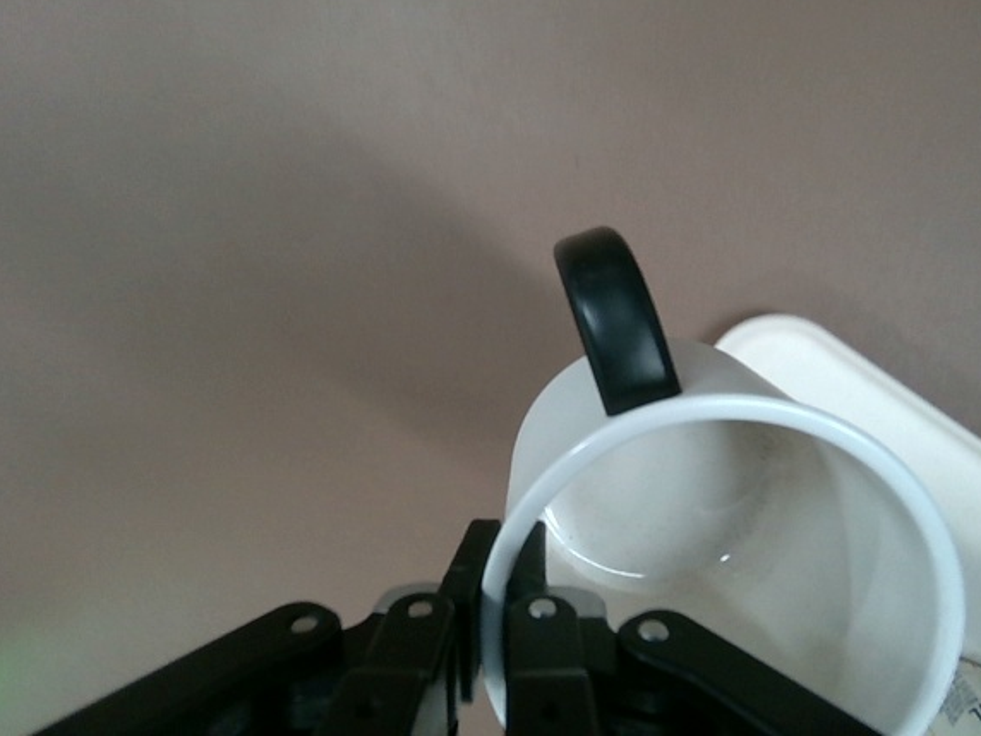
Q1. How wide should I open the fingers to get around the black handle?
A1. 1.5 centimeters

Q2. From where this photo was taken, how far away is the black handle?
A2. 12.9 centimeters

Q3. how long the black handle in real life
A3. 3.7 centimeters

